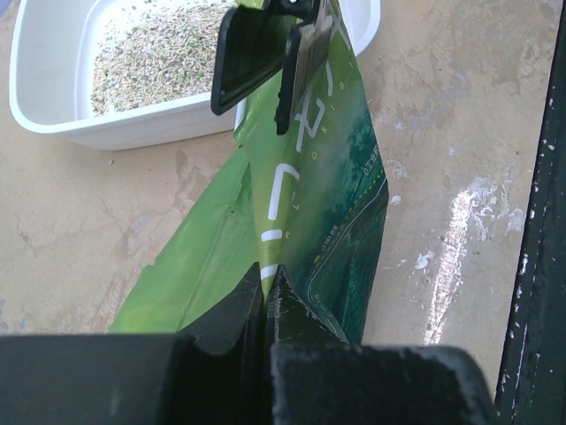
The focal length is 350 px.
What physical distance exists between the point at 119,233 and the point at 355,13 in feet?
1.063

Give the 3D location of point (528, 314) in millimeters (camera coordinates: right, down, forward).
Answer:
(187, 78, 266)

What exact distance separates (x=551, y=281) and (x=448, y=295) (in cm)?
7.8

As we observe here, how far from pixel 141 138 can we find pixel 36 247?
163 millimetres

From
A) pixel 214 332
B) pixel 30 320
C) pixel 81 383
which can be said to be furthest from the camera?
pixel 30 320

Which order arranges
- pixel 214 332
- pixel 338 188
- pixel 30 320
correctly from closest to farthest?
pixel 214 332, pixel 338 188, pixel 30 320

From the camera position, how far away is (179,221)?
34.1 cm

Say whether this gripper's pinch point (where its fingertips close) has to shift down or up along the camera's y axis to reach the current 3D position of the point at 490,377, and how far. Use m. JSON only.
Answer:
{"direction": "down", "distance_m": 0.099}

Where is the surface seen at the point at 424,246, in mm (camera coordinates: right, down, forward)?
(118, 27, 297)

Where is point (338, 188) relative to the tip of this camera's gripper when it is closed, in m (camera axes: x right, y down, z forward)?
(0.034, -0.039, 0.033)

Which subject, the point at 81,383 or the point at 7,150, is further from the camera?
the point at 7,150

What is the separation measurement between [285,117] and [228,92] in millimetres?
28

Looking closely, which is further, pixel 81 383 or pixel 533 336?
pixel 533 336

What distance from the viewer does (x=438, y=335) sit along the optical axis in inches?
10.80

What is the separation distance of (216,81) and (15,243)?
0.409m

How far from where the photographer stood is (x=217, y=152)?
1.182 ft

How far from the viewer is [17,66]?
337 millimetres

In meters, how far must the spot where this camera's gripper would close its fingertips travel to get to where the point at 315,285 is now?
0.047

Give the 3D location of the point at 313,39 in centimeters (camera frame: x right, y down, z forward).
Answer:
(0.8, -5.5, 10.7)

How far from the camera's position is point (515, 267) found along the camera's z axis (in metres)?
0.281

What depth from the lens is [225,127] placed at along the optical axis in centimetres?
34.8

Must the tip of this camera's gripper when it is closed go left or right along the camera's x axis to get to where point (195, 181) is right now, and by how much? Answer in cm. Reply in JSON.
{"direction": "left", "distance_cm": 8.8}

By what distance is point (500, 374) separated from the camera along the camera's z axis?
25.8 cm

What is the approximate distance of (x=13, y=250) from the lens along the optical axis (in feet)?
1.193

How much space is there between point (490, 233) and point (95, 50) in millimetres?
491

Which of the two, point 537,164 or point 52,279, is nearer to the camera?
point 537,164

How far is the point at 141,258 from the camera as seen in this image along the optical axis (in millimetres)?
337
